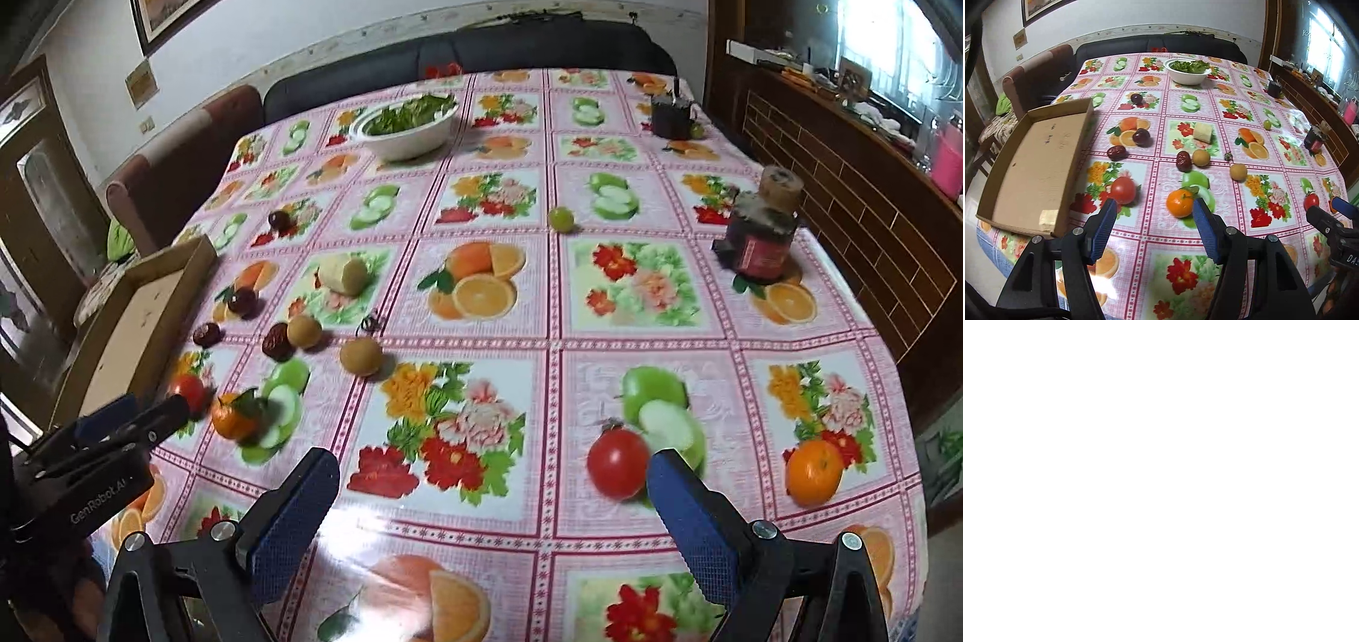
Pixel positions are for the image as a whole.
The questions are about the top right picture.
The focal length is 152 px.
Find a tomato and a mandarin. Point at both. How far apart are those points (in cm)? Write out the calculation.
Tomato: pixel (1123, 190), depth ≈ 17.4 cm
Mandarin: pixel (1180, 203), depth ≈ 16.0 cm
Difference in the image plane ≈ 6.6 cm
Depth difference = 17.4 − 16.0 = 1.4 cm
Distance = √(difference in the image plane² + depth difference²) = √(6.6² + 1.4²) = 6.7 cm
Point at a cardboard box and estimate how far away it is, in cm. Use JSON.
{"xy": [1031, 157], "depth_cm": 23.2}
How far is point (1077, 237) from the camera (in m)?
0.068
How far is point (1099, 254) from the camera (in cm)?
6.9
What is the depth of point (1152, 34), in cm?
118.5
